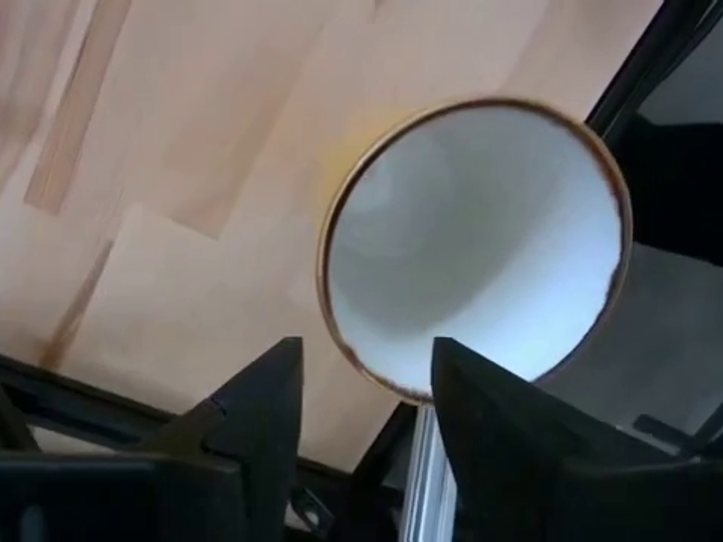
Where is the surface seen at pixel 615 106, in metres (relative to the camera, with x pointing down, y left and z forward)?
(-0.085, -0.130, 0.259)

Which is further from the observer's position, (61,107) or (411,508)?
(411,508)

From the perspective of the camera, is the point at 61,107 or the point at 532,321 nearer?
the point at 532,321

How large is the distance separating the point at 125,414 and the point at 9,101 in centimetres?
16.2

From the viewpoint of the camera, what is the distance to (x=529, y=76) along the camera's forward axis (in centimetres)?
24.4

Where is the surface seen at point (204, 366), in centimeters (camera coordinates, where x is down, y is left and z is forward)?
(5.3, 8.7, 26.4)

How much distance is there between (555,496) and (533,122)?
10.7cm

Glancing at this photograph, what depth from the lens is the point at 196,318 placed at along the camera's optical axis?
25.3 cm

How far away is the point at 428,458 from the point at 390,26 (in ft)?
0.718

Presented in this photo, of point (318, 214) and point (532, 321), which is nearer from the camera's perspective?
point (532, 321)

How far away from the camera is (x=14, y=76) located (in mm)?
199

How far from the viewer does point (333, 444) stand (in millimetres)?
300

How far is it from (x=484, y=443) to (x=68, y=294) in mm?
229

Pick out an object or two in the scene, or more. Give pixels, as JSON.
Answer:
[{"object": "white mug", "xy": [475, 240]}]

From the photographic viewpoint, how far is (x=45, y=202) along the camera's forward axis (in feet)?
0.717

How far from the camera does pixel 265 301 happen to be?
0.846 feet

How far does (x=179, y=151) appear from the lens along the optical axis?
0.223 meters

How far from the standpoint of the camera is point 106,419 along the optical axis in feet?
0.814
